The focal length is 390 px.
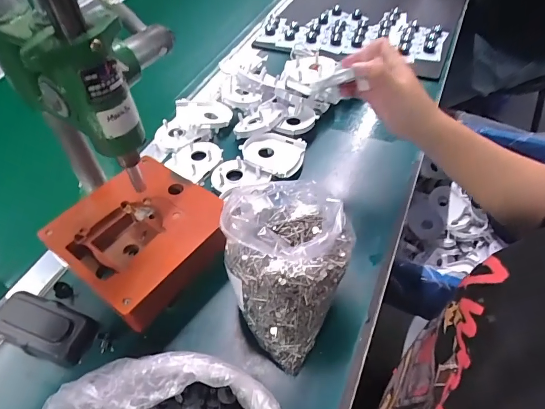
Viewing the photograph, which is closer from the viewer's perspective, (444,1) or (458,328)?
(458,328)

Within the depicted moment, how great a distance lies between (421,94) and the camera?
0.399 meters

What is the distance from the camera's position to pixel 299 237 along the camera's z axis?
0.365m

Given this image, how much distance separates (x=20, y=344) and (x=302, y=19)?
76.6cm

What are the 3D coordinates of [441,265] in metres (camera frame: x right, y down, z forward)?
(0.343, 0.124, 0.791)

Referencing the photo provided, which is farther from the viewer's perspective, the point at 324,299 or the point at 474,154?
the point at 474,154

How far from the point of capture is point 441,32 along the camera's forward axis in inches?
27.49

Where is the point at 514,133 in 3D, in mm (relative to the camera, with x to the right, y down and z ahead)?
(481, -142, 773)

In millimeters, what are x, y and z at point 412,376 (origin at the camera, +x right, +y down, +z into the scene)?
(120, 148, 334)

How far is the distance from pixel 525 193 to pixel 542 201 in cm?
2.0

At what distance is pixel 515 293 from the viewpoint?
9.48 inches

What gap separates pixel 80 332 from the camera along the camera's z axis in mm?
396

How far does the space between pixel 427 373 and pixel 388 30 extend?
2.023 feet

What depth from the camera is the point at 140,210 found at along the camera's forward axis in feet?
1.406

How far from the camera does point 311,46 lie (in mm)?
713

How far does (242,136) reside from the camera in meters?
0.560

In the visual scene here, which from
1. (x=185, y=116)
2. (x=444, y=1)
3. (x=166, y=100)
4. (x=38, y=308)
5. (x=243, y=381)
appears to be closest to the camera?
(x=243, y=381)

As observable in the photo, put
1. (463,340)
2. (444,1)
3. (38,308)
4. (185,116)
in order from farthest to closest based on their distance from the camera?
(444,1) → (185,116) → (38,308) → (463,340)

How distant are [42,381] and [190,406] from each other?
14.9cm

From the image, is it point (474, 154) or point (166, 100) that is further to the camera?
point (166, 100)

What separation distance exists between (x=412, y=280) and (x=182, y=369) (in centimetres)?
40.9

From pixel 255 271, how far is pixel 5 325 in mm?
269

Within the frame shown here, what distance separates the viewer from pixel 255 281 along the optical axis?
330mm
